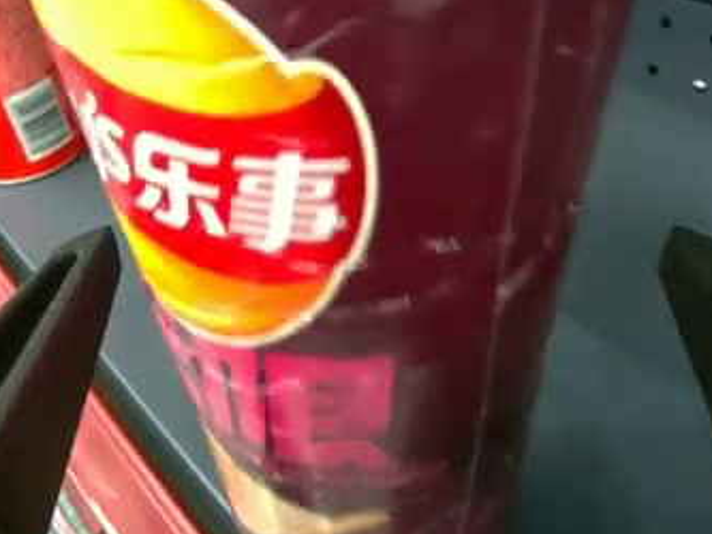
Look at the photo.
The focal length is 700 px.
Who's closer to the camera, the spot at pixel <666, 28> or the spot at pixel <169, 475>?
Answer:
the spot at pixel <169, 475>
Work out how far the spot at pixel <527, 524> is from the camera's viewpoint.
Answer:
0.204 meters
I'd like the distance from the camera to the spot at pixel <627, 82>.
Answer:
0.370 meters
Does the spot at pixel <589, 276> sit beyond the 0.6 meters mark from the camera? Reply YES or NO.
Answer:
NO
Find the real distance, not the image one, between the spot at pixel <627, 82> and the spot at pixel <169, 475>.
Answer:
0.297 meters
